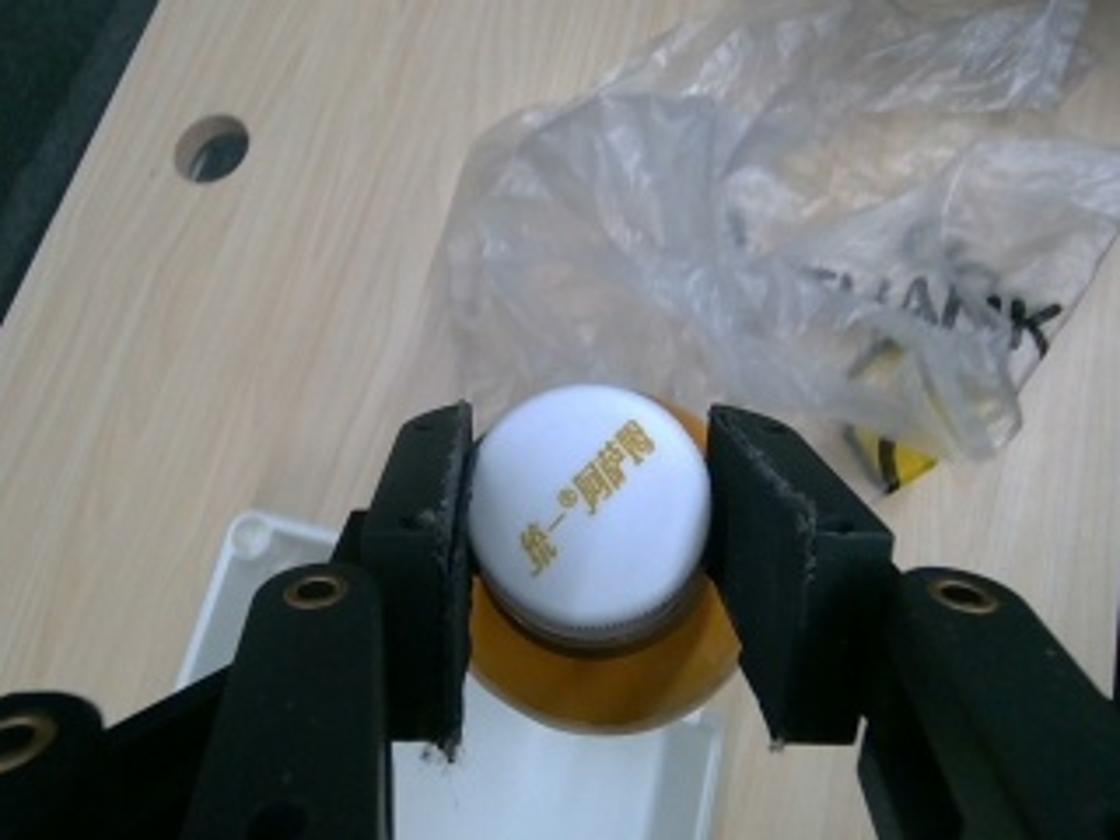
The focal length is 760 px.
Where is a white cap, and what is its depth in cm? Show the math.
Position in the image: (589, 509)
Edge pixels: (589, 386), (589, 645)
Apparent size = 645 - 386 = 259 px
Actual size: about 3.1 cm
Distance = focal length * actual size / apparent size = 760 * 3.1 / 259 = 9.1 cm
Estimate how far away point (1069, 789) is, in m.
0.048
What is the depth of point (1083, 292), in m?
0.358
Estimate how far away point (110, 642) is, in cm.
38.2
